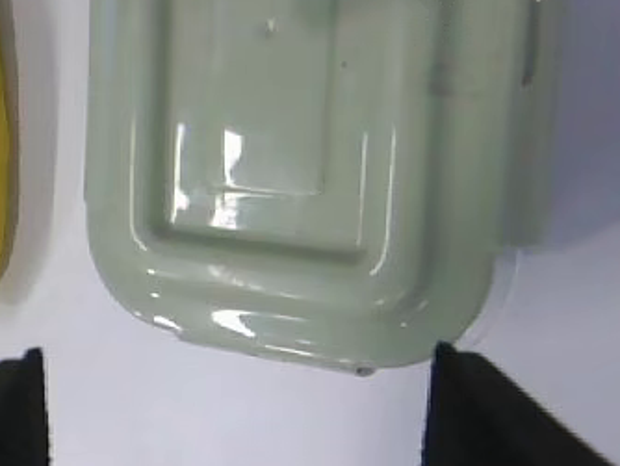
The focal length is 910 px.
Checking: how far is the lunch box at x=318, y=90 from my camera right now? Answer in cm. The camera is 18.9 centimeters from the lunch box at x=318, y=90.
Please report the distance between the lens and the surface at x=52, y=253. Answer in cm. Its depth is about 29.9 centimeters.
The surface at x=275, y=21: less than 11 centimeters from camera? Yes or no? no
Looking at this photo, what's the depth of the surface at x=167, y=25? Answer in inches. 8.0 inches or so.
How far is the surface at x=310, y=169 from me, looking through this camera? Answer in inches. 7.6 inches or so.
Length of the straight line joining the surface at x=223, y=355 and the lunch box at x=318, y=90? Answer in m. The distance is about 0.116 meters.
